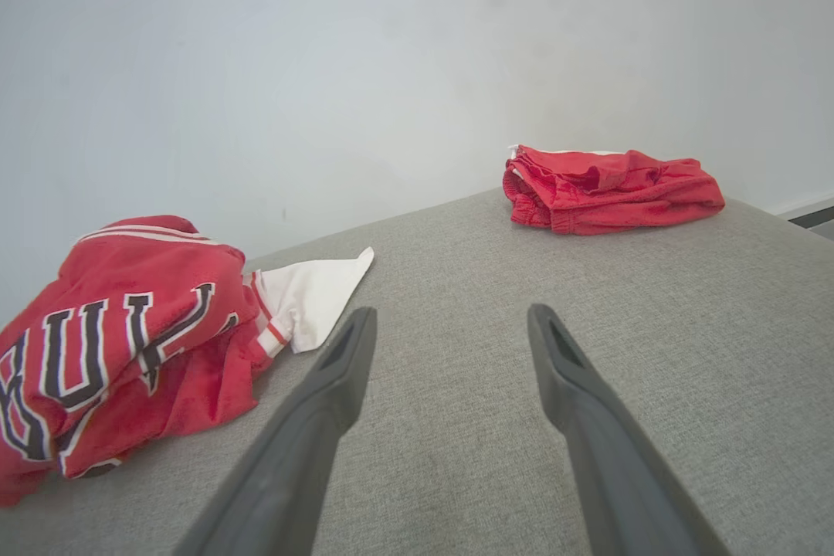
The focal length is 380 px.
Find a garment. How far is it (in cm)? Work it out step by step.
Location: (586, 194)
Edge pixels: (503, 187), (723, 198)
Size in pixels = √((723 − 503)² + (198 − 187)²) = 220 px
Physical size ≈ 18.8 cm
Distance = focal length × physical size / size in pixels = 380 × 18.8 / 220 = 32.5 cm
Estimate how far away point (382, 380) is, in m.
0.22
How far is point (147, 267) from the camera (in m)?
0.21
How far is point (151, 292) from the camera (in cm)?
19.5
